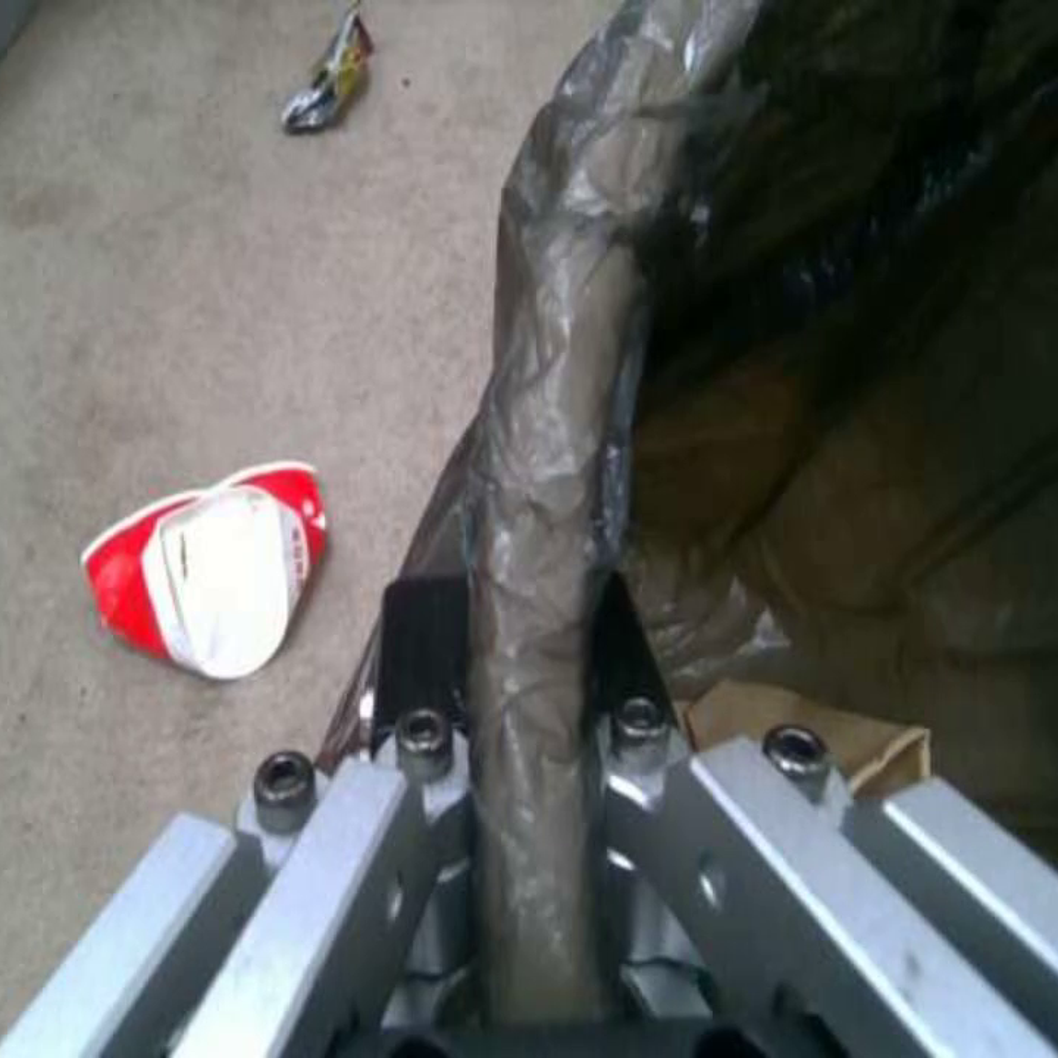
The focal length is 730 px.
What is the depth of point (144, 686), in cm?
45.8
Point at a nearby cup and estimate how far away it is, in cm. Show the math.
Location: (212, 566)
Edge pixels: (104, 622), (324, 545)
Span in pixels = sqrt((324 - 104)**2 + (622 - 545)**2) = 233 px
Physical span ~ 14.4 cm
Distance from the camera = focal length * physical span / span in pixels = 730 * 14.4 / 233 = 45.1 cm
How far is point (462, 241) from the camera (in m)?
0.725
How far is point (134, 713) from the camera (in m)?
0.448
